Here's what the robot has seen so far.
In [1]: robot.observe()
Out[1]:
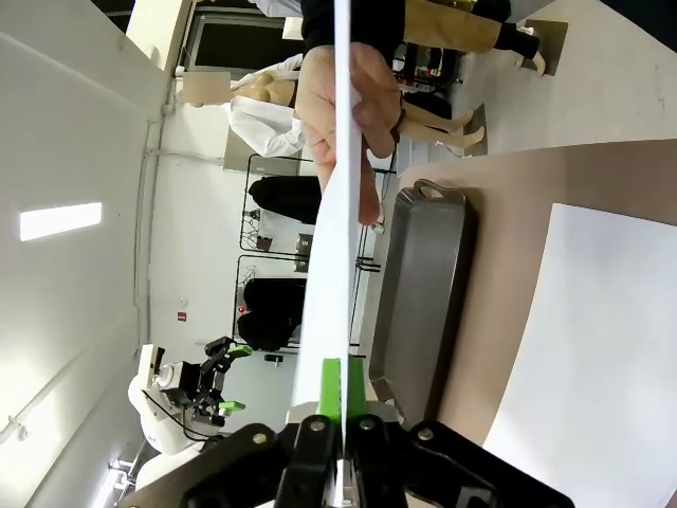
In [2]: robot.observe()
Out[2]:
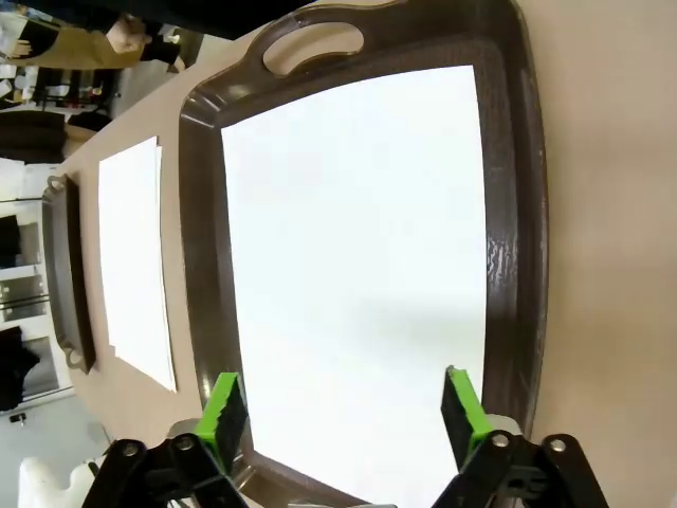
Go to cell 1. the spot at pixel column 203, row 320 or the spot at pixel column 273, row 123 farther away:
spot at pixel column 203, row 320
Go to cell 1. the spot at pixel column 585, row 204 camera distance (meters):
0.27
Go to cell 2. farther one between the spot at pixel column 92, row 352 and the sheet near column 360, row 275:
spot at pixel column 92, row 352
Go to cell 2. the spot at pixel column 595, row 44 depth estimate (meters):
0.14
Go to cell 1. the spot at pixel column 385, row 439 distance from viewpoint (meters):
0.09
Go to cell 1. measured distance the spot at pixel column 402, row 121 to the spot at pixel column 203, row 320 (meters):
3.56
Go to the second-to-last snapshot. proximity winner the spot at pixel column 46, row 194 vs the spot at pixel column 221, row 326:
spot at pixel column 46, row 194
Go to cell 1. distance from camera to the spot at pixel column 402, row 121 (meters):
1.96
